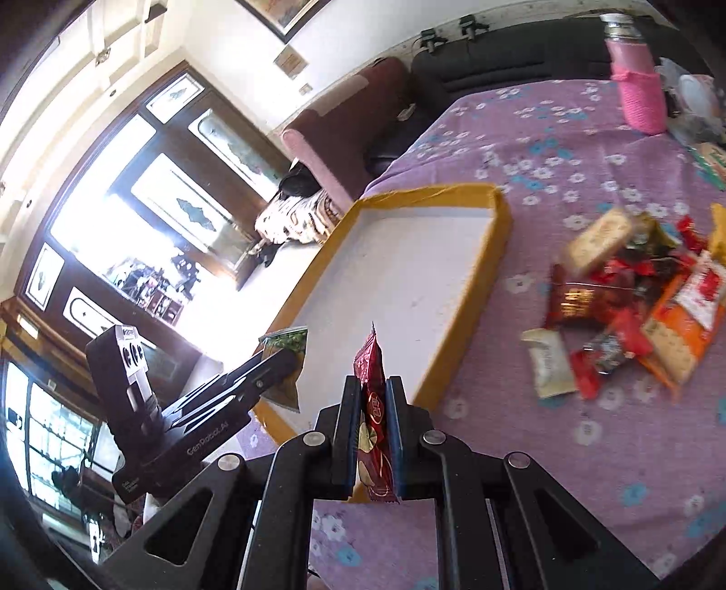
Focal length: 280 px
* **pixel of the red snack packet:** x=372, y=408
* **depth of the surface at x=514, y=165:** 30.1 cm
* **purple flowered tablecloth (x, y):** x=566, y=454
